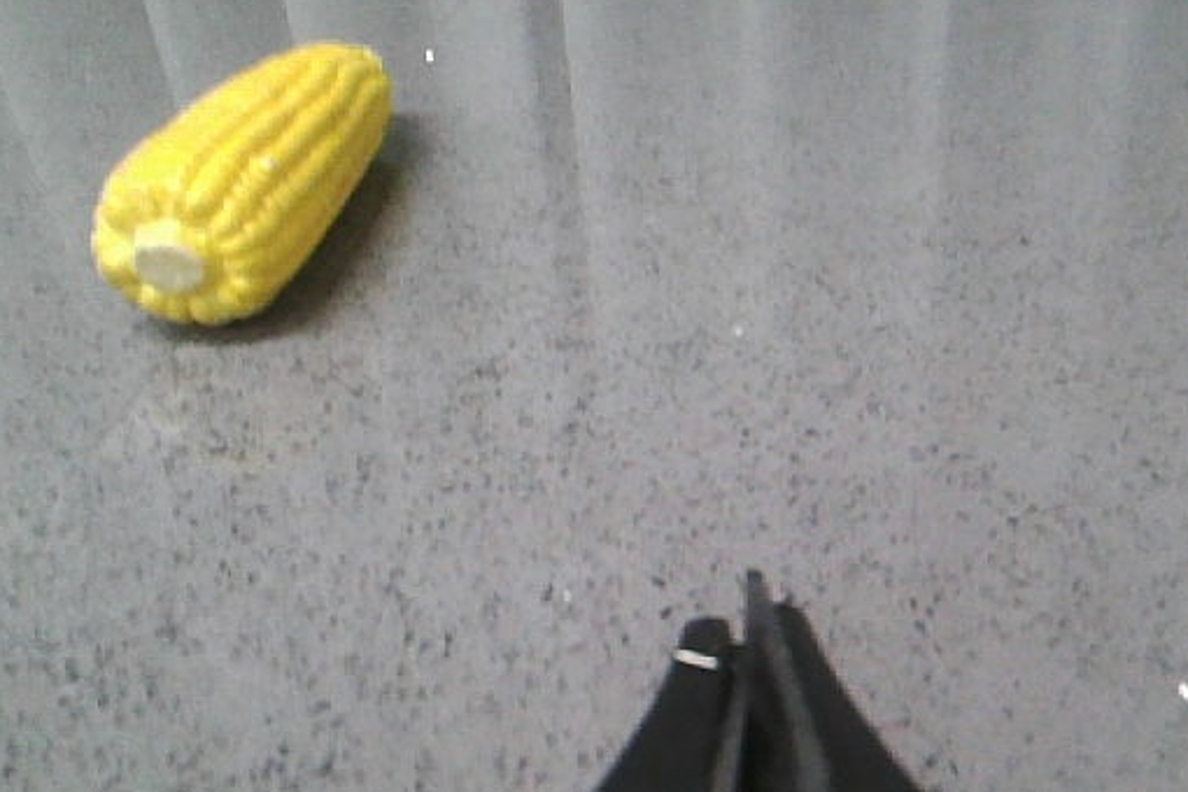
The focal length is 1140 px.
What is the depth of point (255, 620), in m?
0.21
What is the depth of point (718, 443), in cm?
26.0
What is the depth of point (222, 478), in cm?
25.3
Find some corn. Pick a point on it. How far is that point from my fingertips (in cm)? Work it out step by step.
Where the fingertips would meet: pixel (758, 702), depth ≈ 11.7 cm
Corn: pixel (220, 203), depth ≈ 28.9 cm
Forward = object depth - fingertip depth = 28.9 - 11.7 = 17.2 cm
Right of the fingertips ≈ -13.1 cm
Down from the fingertips ≈ -7.8 cm
Total distance = sqrt(forward^2 + right^2 + down^2) = sqrt(17.2^2 + (-13.1)^2 + (-7.8)^2) = 23.0 cm
